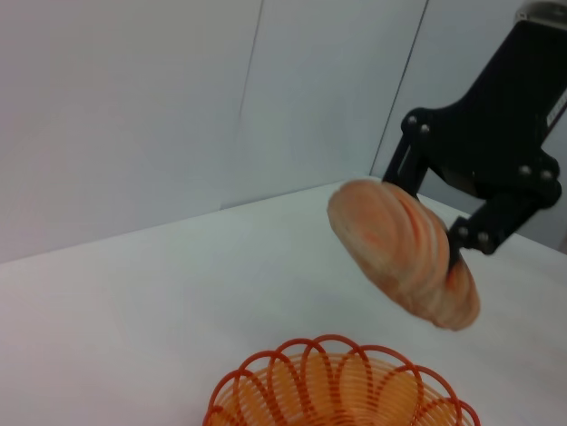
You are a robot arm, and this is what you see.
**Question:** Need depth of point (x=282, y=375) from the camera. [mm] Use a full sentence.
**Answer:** Point (x=282, y=375) sits 338 mm from the camera.

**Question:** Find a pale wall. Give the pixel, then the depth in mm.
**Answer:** (x=129, y=105), 473 mm

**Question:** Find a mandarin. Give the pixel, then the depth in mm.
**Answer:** I can't tell, because I don't see any mandarin.

